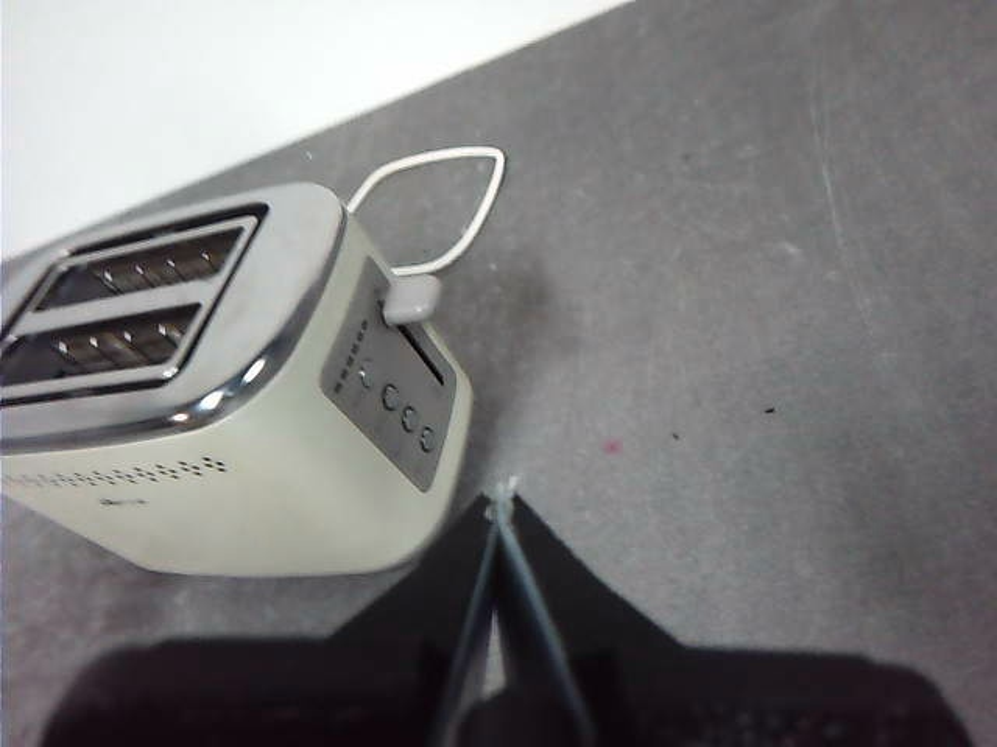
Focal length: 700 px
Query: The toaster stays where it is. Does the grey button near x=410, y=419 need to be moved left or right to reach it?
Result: Left.
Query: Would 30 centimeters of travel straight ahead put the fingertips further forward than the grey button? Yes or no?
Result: Yes.
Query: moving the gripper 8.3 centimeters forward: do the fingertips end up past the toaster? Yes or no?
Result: No.
